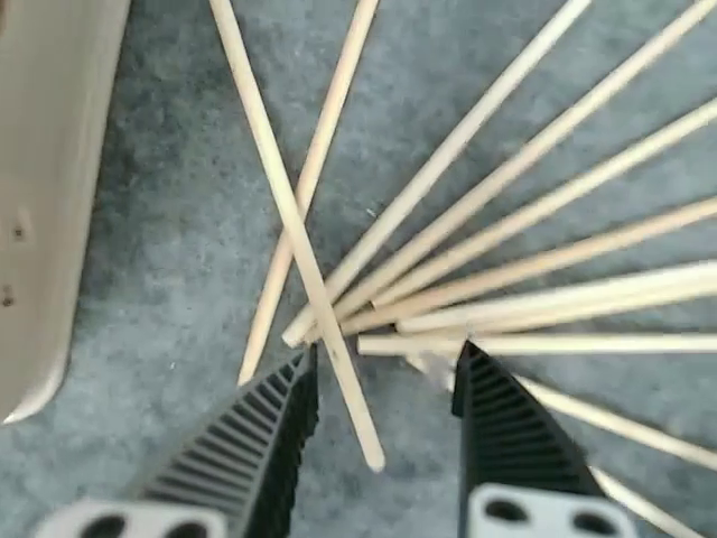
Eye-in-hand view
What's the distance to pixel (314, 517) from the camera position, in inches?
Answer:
That's 6.3 inches.
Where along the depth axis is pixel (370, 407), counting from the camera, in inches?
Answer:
That's 6.0 inches.
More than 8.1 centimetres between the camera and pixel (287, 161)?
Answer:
yes
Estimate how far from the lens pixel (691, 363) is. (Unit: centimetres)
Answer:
The camera is 16.6 centimetres from pixel (691, 363).
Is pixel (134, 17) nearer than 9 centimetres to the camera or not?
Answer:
no
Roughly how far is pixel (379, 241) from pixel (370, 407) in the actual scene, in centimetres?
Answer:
Close to 5.2 centimetres.
